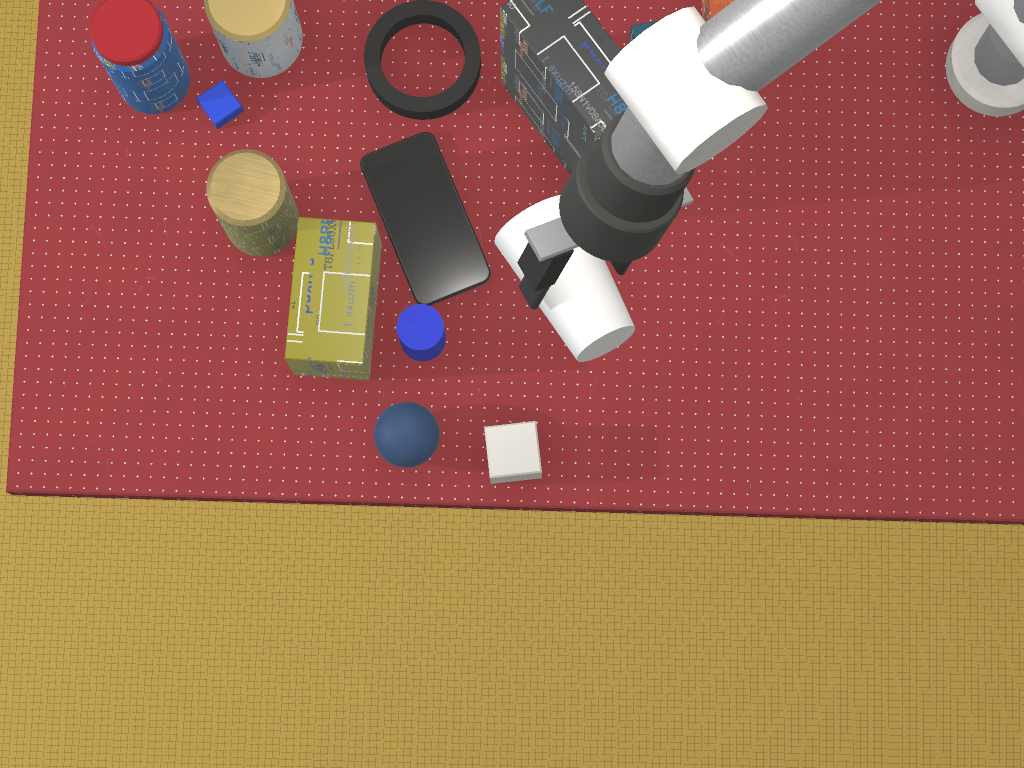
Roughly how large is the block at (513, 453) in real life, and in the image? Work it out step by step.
Actual size ~ 4.8 cm
Edge pixels: (510, 424), (516, 480)
Apparent size = sqrt((516 - 510)**2 + (480 - 424)**2) = 56 px
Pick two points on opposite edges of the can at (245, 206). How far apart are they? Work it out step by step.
Actual size ~ 6.4 cm
Edge pixels: (219, 220), (287, 186)
Apparent size = sqrt((287 - 219)**2 + (220 - 186)**2) = 76 px
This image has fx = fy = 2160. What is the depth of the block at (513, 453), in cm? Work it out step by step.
Distance = focal length * actual size / apparent size = 2160 * 4.8 / 56 = 185.1 cm
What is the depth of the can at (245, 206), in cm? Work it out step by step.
Distance = focal length * actual size / apparent size = 2160 * 6.4 / 76 = 181.9 cm
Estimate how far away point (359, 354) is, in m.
1.807
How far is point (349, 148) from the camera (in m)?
1.921
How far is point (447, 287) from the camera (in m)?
1.892
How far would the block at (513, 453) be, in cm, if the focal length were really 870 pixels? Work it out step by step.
Distance = focal length * actual size / apparent size = 870 * 4.8 / 56 = 74.6 cm
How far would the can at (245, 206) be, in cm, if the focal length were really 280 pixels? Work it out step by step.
Distance = focal length * actual size / apparent size = 280 * 6.4 / 76 = 23.6 cm
